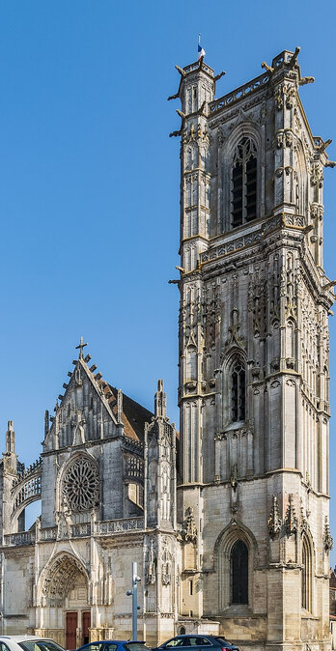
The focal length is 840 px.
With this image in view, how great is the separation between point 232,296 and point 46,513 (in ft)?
46.8

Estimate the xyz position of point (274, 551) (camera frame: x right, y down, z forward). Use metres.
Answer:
(4.47, 9.43, 34.93)

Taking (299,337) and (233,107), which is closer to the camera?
(299,337)

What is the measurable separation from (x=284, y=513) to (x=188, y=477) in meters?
5.74

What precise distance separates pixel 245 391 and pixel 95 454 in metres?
7.98

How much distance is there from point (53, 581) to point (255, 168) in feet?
75.8

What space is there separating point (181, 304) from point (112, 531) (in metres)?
12.1

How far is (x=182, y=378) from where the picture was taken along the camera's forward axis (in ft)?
136

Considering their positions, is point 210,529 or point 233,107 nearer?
point 210,529

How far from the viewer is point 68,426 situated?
4244 cm

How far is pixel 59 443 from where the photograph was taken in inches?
1675

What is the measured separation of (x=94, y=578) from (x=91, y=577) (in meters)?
0.14

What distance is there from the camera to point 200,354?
134 ft

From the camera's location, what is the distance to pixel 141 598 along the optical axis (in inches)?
1398

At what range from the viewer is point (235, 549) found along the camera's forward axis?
37.6m

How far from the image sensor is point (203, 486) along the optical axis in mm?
38963

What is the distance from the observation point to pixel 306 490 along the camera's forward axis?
38.9 meters

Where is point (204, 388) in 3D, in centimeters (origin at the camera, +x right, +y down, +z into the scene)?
(176, 307, 4061)

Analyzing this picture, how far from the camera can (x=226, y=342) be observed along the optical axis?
4046 cm

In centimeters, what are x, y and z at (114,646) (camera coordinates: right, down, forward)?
(-135, 809, 2099)

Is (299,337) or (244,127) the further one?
(244,127)
